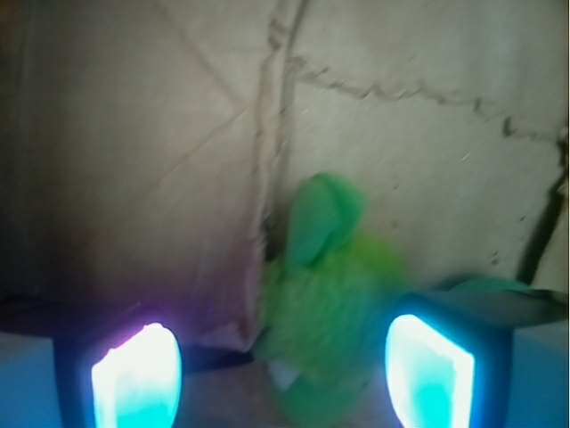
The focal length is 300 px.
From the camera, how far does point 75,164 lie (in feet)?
0.299

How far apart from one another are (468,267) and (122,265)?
0.124 meters

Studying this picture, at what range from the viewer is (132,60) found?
0.089 meters

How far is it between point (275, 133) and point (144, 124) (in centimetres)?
4.2

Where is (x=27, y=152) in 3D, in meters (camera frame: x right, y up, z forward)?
(-0.079, 0.021, 0.089)

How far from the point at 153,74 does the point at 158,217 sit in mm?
45

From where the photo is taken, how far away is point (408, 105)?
0.098 m

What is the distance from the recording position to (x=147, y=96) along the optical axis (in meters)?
0.091

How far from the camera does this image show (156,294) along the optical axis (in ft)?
0.312

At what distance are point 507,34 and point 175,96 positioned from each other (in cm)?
11.5

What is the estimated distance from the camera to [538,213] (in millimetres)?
104

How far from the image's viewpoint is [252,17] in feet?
0.299

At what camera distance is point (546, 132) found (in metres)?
0.097

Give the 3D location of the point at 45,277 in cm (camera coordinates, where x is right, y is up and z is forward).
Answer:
(-7.5, -2.0, 9.3)

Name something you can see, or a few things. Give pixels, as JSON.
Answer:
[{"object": "green animal", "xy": [328, 312]}]
